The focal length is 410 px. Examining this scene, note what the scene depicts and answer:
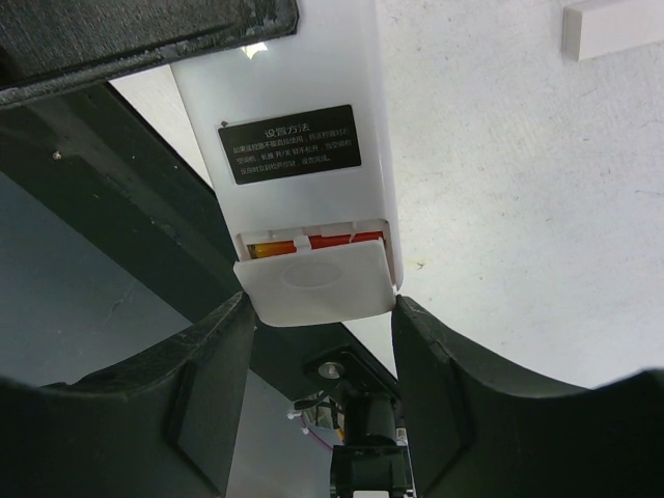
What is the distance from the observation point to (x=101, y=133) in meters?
0.321

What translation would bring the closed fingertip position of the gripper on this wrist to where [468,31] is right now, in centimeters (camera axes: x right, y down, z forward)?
(9.4, -16.1, 11.7)

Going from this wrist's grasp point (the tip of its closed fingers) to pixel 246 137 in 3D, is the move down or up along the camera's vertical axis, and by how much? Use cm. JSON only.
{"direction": "up", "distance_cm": 4.9}

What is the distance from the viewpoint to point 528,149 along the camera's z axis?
0.313 meters

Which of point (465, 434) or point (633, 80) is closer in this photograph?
point (465, 434)

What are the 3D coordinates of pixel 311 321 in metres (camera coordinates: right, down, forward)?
(-0.007, 0.026, 0.148)

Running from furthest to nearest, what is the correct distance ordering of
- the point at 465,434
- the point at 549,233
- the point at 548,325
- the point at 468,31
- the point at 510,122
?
the point at 548,325 → the point at 549,233 → the point at 510,122 → the point at 468,31 → the point at 465,434

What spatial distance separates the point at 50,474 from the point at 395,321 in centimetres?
10.6

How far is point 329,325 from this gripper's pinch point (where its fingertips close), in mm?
304

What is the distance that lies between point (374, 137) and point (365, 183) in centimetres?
1.4

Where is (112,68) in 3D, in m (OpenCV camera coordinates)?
(-0.054, -0.044, 0.100)

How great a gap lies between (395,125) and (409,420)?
240mm

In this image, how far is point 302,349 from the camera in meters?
0.471

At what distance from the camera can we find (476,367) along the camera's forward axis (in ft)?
0.253

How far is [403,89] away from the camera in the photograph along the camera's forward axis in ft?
0.953

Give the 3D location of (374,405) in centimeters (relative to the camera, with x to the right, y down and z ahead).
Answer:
(5.2, 18.5, 47.7)

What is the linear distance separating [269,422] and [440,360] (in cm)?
54.1

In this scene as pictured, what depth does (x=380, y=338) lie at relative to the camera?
0.453 metres

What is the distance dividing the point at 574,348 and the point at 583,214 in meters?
0.183

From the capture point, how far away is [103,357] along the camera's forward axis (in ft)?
1.624

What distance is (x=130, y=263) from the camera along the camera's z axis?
40.1cm

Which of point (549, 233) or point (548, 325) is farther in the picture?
point (548, 325)

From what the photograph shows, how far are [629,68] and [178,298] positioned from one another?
16.96 inches

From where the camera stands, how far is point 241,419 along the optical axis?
1.847ft

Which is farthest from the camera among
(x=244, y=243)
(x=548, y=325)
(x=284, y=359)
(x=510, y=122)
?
(x=284, y=359)

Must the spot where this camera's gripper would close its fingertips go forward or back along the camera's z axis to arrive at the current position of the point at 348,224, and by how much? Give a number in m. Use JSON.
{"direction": "back", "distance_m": 0.023}

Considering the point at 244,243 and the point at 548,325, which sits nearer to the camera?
the point at 244,243
